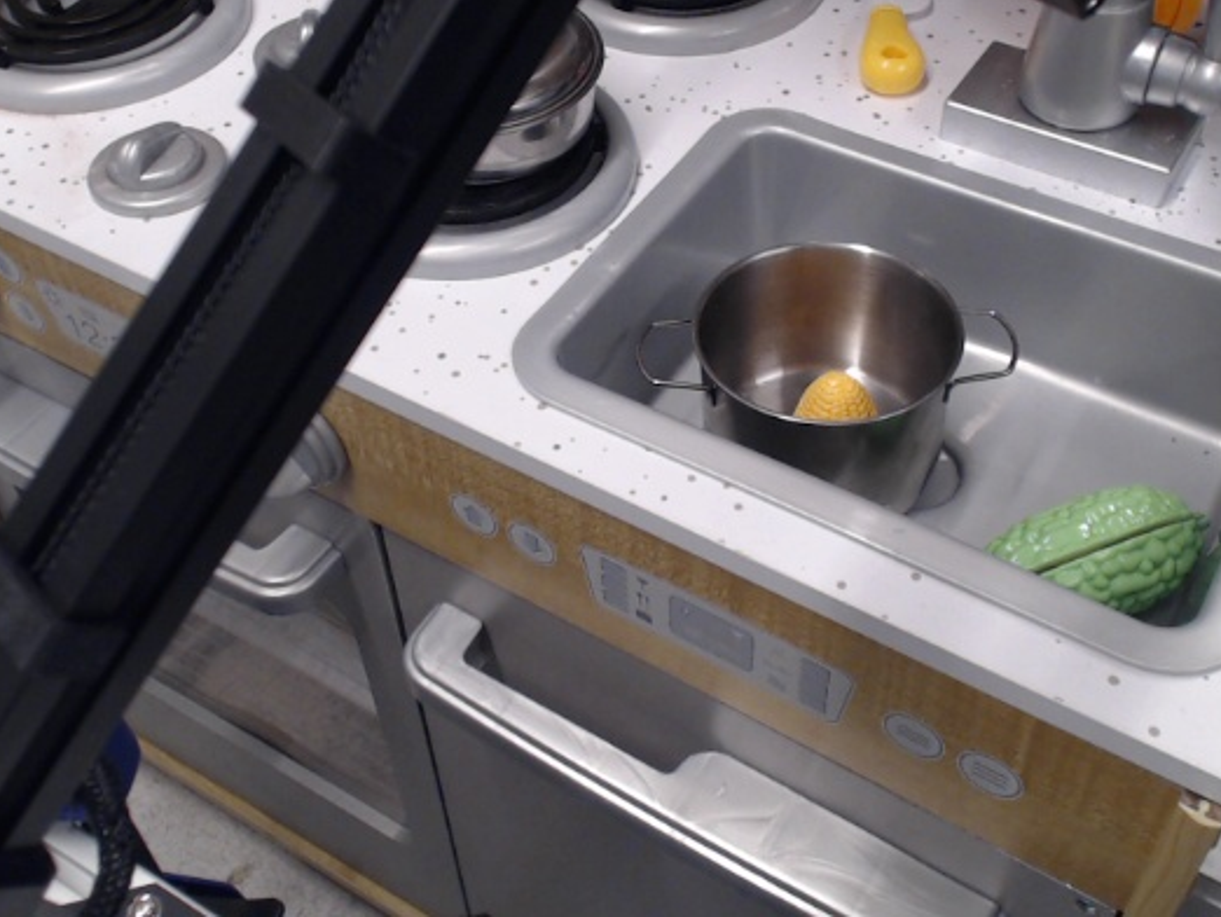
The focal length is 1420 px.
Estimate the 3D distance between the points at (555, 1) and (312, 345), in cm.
5.6
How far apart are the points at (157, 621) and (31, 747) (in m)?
0.02
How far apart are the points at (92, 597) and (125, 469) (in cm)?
1.8
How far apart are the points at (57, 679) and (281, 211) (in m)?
0.07
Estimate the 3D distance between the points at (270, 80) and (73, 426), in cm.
5.3
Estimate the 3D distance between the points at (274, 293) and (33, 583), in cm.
5.0
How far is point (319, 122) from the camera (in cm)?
17.9
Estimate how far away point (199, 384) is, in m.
0.18
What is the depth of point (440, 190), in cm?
19.1
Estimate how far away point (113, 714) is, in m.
0.20
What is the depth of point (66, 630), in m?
0.18
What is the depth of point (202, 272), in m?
0.18
